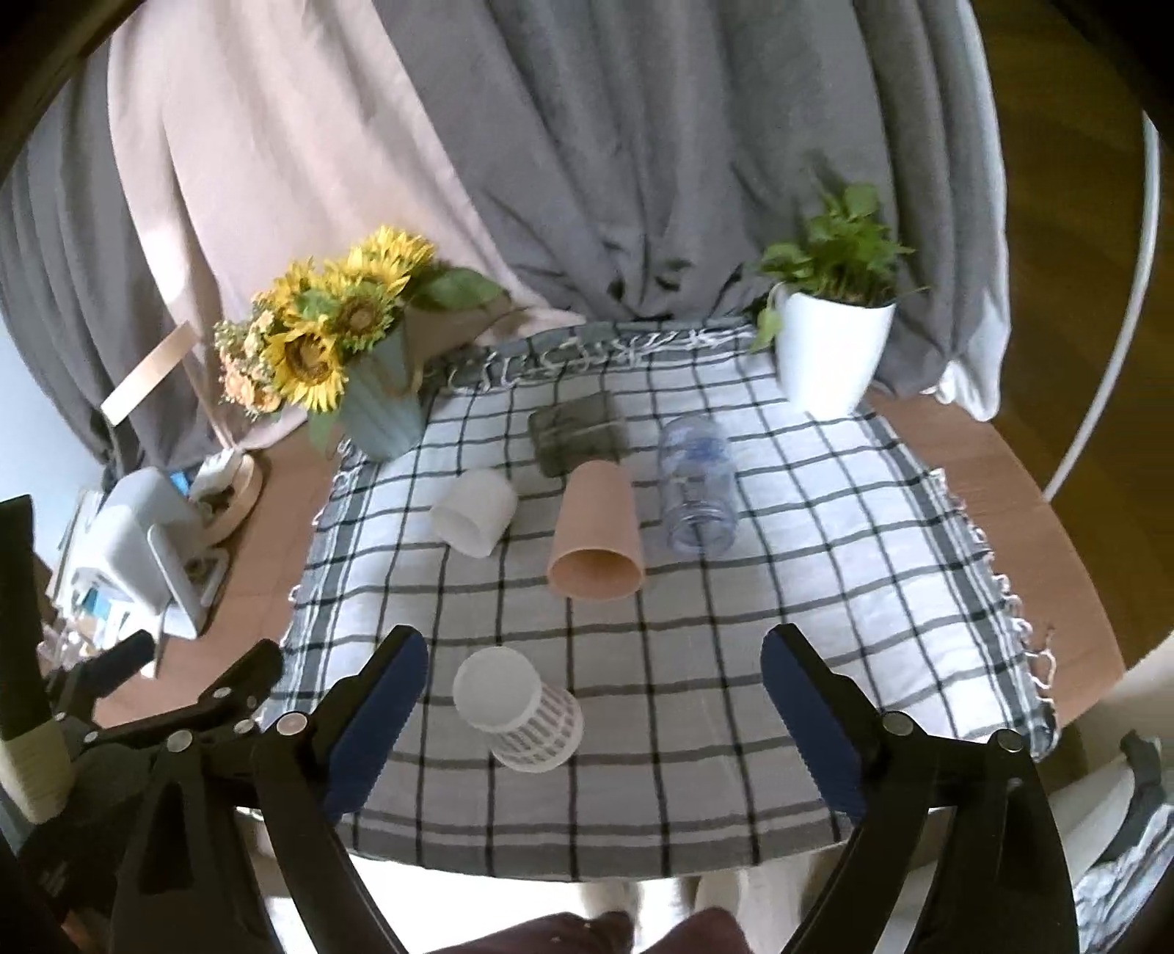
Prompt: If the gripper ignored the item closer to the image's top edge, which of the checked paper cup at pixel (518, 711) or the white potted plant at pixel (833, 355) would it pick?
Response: the checked paper cup

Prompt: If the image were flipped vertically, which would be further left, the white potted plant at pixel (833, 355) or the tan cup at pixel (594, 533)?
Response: the tan cup

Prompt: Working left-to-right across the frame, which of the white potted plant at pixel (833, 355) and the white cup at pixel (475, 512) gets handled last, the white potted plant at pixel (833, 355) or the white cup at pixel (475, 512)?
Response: the white potted plant

